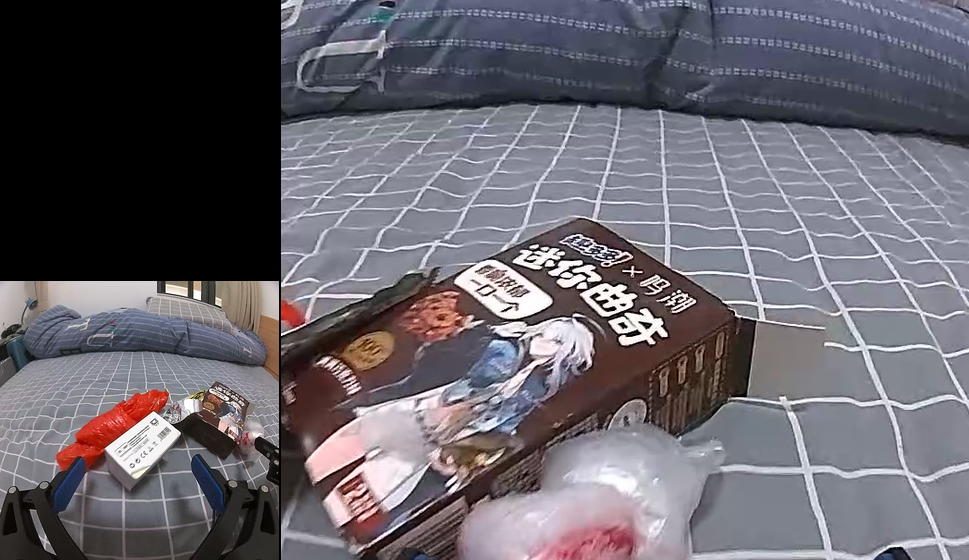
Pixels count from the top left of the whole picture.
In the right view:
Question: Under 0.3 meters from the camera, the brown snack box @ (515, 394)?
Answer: Yes.

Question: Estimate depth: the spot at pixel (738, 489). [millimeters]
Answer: 190 millimeters.

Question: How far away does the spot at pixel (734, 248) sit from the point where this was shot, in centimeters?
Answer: 36.5 centimeters.

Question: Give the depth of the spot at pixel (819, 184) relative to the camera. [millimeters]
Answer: 498 millimeters.

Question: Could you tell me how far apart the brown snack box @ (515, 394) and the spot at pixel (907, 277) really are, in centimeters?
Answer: 28.0 centimeters.

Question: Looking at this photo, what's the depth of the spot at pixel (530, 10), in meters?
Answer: 0.612 meters.

